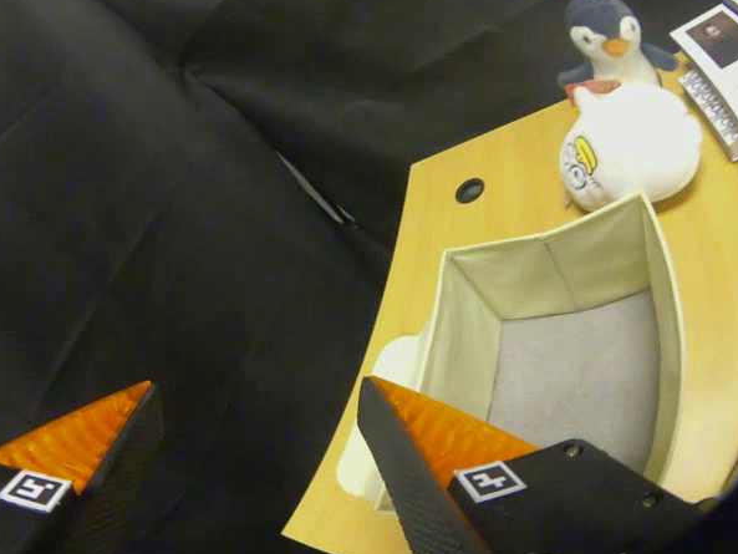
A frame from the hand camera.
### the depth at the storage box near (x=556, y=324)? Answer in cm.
About 42.0 cm.

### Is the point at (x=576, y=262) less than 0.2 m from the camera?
No.

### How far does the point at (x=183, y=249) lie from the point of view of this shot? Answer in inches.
About 27.6 in.

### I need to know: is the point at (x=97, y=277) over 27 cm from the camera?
Yes.

